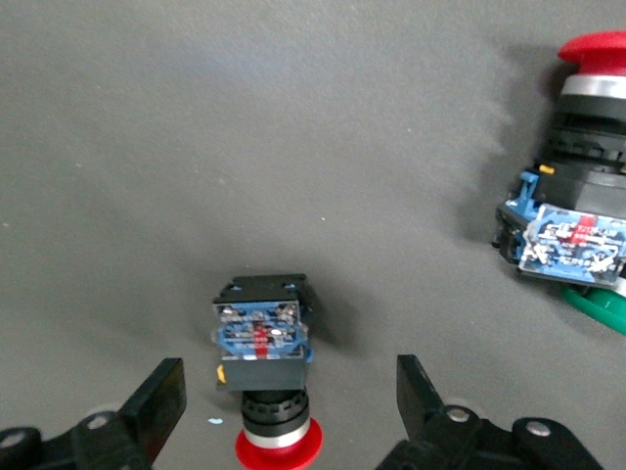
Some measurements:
left or right for the red-capped button near x=599, y=53
To grasp the red-capped button near x=599, y=53, the jaws have to slide right.

Measure how far the red-capped button near x=599, y=53 sits above or below the gripper's centerline in the wrist view. Report lengths in mm.
The up/down offset of the red-capped button near x=599, y=53 from the tool axis, in the tool frame, is 123 mm up.

